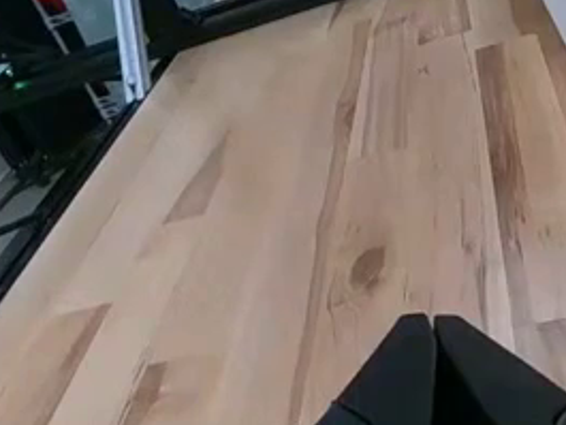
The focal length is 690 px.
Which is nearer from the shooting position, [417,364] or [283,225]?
[417,364]

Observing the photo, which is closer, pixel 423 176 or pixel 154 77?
pixel 423 176

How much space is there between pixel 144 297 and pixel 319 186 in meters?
0.119

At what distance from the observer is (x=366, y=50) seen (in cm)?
55.9

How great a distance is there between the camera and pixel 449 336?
91mm

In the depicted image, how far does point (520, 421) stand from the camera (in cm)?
6.6

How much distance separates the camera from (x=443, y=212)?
344 millimetres

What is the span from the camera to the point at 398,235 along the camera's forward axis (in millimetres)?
344

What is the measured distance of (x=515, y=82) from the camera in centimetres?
41.9

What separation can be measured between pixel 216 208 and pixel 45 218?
0.163 meters

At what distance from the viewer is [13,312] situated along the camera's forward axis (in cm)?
44.0

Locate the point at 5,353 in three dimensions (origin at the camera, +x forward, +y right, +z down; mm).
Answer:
(407, -155, 80)

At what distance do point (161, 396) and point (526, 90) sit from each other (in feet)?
0.888

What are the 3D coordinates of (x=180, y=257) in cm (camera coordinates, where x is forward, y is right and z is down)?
(41.5, -5.8, 2.6)

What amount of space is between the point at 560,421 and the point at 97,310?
36.4 centimetres

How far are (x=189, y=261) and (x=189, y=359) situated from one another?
0.279 feet

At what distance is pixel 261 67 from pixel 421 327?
1.799 ft

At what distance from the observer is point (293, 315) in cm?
32.9

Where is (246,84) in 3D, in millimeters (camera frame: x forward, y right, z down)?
(608, -29, -111)

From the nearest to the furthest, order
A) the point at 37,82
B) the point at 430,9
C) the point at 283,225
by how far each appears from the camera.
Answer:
the point at 283,225
the point at 430,9
the point at 37,82

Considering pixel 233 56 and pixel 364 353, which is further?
pixel 233 56

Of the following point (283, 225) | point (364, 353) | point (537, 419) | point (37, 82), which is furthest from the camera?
point (37, 82)

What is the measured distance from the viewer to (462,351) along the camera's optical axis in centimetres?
8.6
